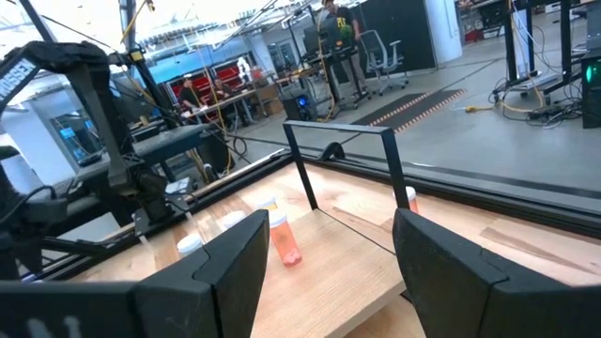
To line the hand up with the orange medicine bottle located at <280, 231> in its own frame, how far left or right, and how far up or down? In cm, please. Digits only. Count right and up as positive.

-3.8, -13.5

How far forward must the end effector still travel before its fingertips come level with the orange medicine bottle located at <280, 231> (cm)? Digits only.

21.0

